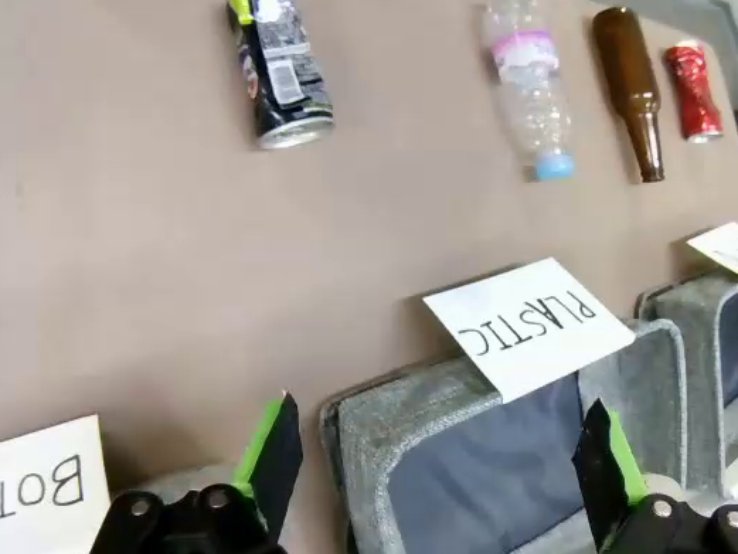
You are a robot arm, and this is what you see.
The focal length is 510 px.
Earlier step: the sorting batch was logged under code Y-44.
Prompt: Who's closer to the camera, the PLASTIC basket seen at (371, 441) or the spot at (483, 285)?
Response: The PLASTIC basket seen at (371, 441)

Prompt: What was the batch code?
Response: Y-44

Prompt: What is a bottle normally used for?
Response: Holding liquids.

Prompt: Check which of the spot at (619, 132) and the spot at (179, 383) is farther from the camera.
Response: The spot at (619, 132)

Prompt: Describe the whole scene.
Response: Cans, a clear plastic bottle and a brown bottle lie on a brownish surface. Below them are grey bins with handwritten paper labels, one reading PLASTIC. Two black and green gripper fingers reach in from the bottom edge.

Prompt: How far does the camera sit from the spot at (697, 6)? (in millimetres) Roughly is fine.
Response: 2155 millimeters

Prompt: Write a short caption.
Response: A gripper hovers near labelled grey bins, with empty drink containers lying on a brown surface.

